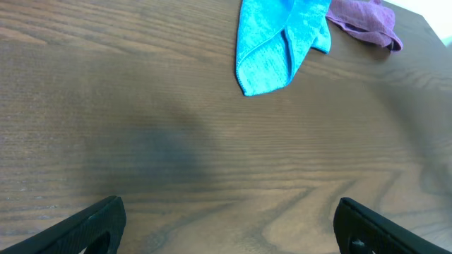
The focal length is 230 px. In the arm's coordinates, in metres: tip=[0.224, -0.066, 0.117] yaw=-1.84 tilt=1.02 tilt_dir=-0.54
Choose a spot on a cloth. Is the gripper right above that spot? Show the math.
Cloth: pixel (283, 27)
Spot straight below the gripper: (166, 232)
Error right in the picture ~ 0.150 m
Error up in the picture ~ 0.325 m
Picture right, in the arm's axes = (cos(yaw), sin(yaw)) = (cos(-1.84), sin(-1.84)) = (-0.266, -0.964)
Picture up, in the arm's axes = (-sin(yaw), cos(yaw)) = (0.964, -0.266)
Move = error right * picture right + error up * picture up = 0.150 * (-0.266, -0.964) + 0.325 * (0.964, -0.266) = (0.273, -0.231) m
Goal = tip + move = (0.224, -0.066) + (0.273, -0.231) = (0.497, -0.297) m
Length of the move = sqrt(0.273**2 + (-0.231)**2) = 0.358 m
Lined up (within 0.02 m)? 0.358 >= 0.02, so no
